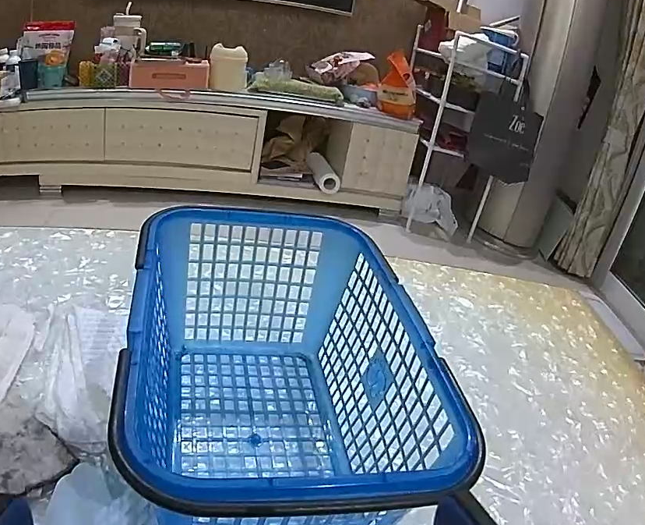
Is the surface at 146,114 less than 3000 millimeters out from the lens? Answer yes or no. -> yes
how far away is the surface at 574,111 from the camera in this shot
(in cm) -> That's 184.1 centimeters.
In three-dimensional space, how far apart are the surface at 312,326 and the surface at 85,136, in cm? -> They're about 150.5 centimeters apart.
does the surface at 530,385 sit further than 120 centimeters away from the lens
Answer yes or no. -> no
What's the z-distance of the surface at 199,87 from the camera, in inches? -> I'd estimate 62.4 inches.
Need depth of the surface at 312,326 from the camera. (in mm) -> Looks like 424 millimeters.
